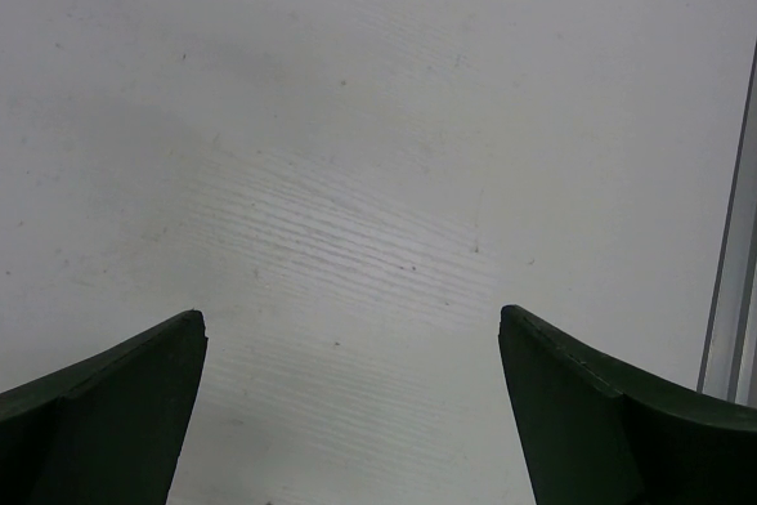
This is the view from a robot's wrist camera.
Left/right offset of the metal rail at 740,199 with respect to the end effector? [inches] Right 11.1 in.
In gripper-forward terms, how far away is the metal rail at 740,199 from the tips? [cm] 18.8 cm.
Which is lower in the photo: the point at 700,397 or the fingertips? The point at 700,397.
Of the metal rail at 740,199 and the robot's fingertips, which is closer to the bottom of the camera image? The robot's fingertips.
